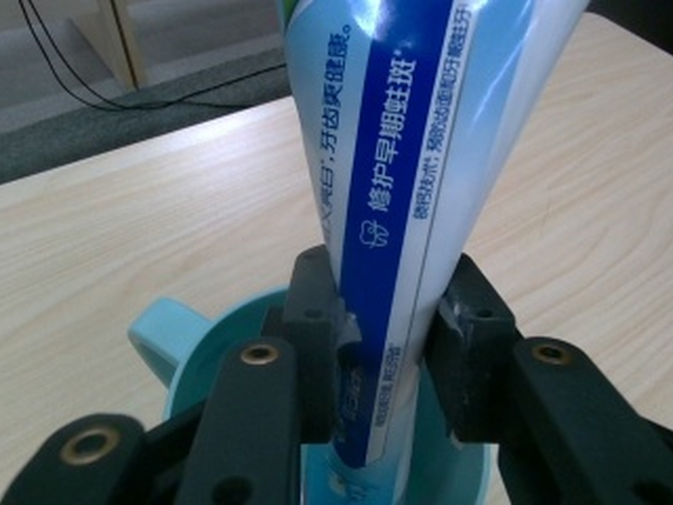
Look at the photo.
What's nearer the camera in this picture, the surface at 587,274 or the surface at 390,188?
Answer: surface at 390,188
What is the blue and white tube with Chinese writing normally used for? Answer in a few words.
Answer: Brushing teeth
Which has more distance from the camera: the teal cup located at 207,348 or the surface at 388,367?
Answer: teal cup located at 207,348
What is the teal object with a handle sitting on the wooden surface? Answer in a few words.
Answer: A cup or mug
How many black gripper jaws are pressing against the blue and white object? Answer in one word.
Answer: Two
